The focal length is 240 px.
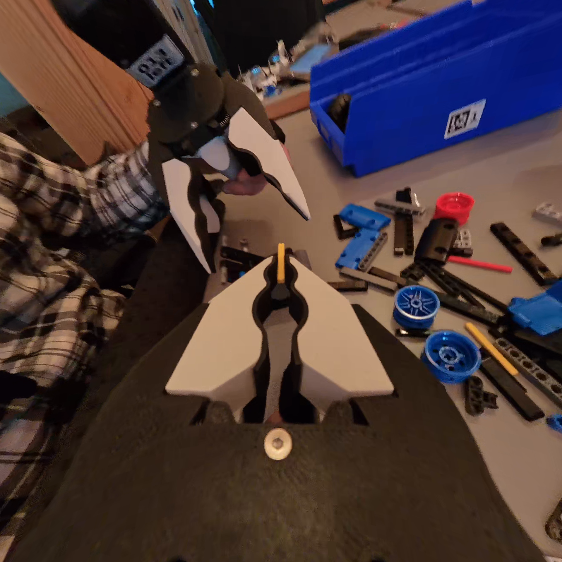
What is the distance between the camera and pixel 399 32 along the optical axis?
0.363m

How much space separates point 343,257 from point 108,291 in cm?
32.2

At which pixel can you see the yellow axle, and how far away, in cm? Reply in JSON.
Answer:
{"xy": [281, 265], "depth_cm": 13.2}

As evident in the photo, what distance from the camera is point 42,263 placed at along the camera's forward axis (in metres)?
0.258

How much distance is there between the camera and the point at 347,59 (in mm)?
379

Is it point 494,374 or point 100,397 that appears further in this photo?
point 100,397

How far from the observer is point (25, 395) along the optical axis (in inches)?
7.29

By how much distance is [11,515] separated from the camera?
17.5cm

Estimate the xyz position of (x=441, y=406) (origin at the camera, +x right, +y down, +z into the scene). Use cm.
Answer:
(4.1, 3.2, 6.0)

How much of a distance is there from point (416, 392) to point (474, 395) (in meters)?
0.128

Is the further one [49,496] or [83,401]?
[83,401]

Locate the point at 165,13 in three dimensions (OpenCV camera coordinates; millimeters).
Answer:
(-1639, -3792, 3347)

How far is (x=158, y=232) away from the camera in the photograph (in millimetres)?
685

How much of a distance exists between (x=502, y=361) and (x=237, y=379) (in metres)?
0.183

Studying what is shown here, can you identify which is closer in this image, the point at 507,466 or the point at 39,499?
the point at 507,466

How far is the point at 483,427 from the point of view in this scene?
14.2 cm

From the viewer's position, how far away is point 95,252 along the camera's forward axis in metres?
0.557

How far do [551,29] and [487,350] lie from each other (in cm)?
32.0
